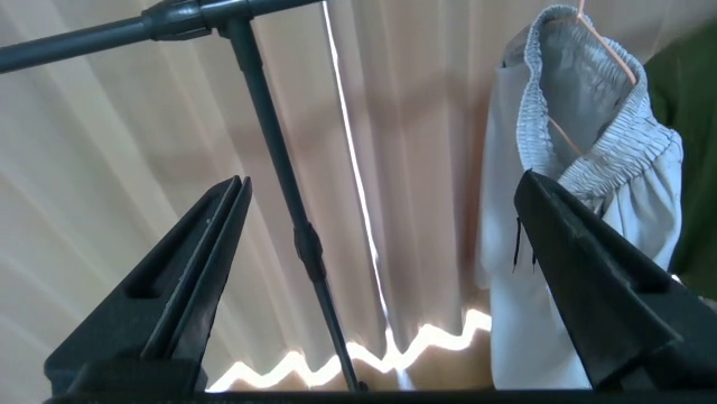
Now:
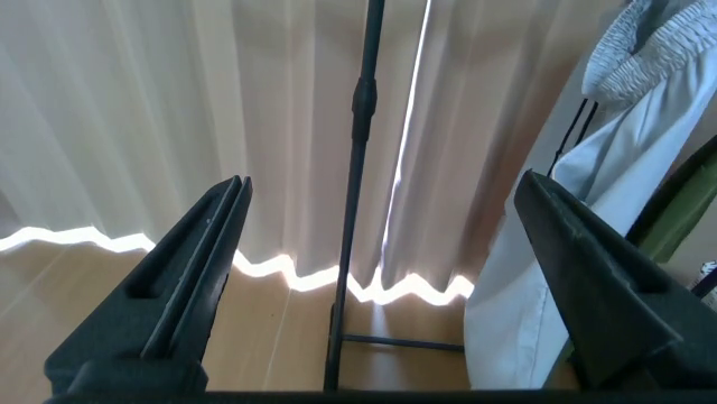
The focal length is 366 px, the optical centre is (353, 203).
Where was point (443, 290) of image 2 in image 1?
[459, 332]
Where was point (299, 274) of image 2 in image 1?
[312, 368]
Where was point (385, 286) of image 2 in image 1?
[402, 349]
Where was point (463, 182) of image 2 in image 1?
[439, 233]
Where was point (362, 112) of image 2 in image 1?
[309, 257]
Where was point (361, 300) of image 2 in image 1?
[383, 371]
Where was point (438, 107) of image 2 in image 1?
[387, 177]
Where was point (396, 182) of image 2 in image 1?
[374, 258]
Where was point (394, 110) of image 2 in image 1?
[346, 194]
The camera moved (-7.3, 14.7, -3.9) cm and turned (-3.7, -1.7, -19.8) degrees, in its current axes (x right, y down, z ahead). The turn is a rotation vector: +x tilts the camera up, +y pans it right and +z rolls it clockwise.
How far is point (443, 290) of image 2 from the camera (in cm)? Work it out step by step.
Match in image 1: (459, 332)
Lens distortion: small
Without the rotation = (459, 332) rotated by (3.7, 1.7, 19.8) degrees = (423, 337)
Parallax in y = 337 − 290 = 47 px
Pixels from centre = 337 − 203 = 134 px
Depth = (focal length × move down − pixels from centre × move ahead) ÷ parallax = (366 × 14.7 − 134 × (-3.9)) ÷ 47 = (5380.2 − (-522.6)) ÷ 47 = 5902.8 ÷ 47 = 125.6 cm
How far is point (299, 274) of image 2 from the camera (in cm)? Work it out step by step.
Match in image 1: (312, 368)
Lens distortion: small
Without the rotation = (312, 368) rotated by (3.7, 1.7, 19.8) degrees = (276, 319)
Parallax in y = 319 − 274 = 45 px
Pixels from centre = 319 − 203 = 116 px
Depth = (focal length × move down − pixels from centre × move ahead) ÷ parallax = (366 × 14.7 − 116 × (-3.9)) ÷ 45 = (5380.2 − (-452.4)) ÷ 45 = 5832.6 ÷ 45 = 129.6 cm
